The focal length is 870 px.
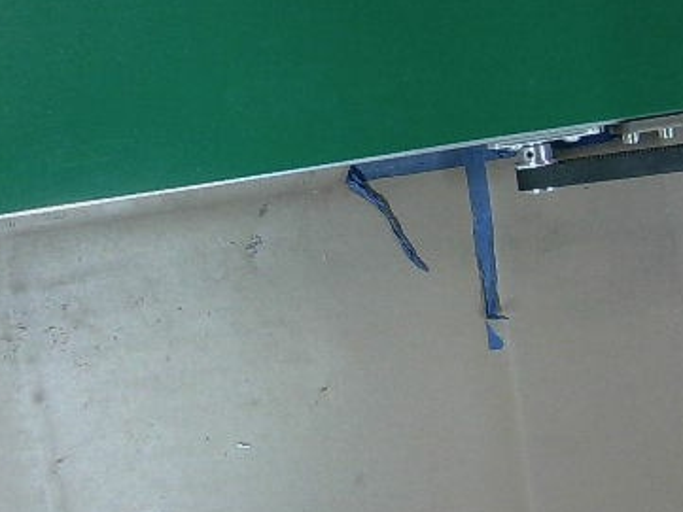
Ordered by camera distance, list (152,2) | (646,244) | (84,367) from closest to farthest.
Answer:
(152,2) → (646,244) → (84,367)

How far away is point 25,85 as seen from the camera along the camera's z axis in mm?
378

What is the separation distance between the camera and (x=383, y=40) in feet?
1.190

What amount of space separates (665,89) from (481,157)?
0.352 ft

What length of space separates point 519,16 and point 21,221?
0.901 ft

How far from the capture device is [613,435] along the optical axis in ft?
1.496

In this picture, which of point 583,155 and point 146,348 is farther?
point 146,348

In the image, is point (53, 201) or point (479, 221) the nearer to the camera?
point (53, 201)

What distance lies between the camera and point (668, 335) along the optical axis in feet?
1.463

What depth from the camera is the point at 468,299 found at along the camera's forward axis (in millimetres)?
451

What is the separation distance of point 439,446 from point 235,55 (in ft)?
0.753

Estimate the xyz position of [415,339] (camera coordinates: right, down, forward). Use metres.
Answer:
(0.038, 0.043, 0.456)

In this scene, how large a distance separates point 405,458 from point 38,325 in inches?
8.10

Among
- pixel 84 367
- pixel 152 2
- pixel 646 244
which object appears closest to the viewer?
pixel 152 2

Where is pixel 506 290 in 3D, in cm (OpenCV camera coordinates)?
(8.5, 1.7, 44.8)

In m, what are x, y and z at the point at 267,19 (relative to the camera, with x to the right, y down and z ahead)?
(-0.031, -0.100, 0.366)

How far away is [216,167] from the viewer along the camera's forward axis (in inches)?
14.78

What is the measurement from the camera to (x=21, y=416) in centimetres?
47.9

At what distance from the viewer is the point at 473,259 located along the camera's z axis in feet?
1.468

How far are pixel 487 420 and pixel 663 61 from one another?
20.6cm

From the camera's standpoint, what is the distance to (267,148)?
1.221 ft

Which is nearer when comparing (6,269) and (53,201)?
(53,201)

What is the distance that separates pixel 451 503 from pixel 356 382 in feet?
0.270
